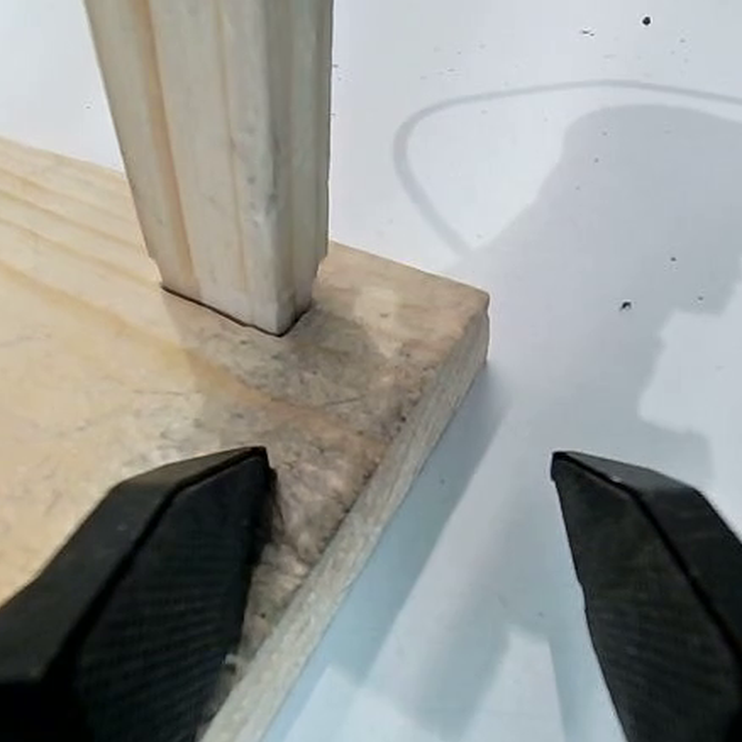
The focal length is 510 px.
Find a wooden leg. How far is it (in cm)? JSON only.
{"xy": [214, 70], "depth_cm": 8.6}
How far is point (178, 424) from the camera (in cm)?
10.5
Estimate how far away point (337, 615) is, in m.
0.110
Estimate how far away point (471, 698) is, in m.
0.103
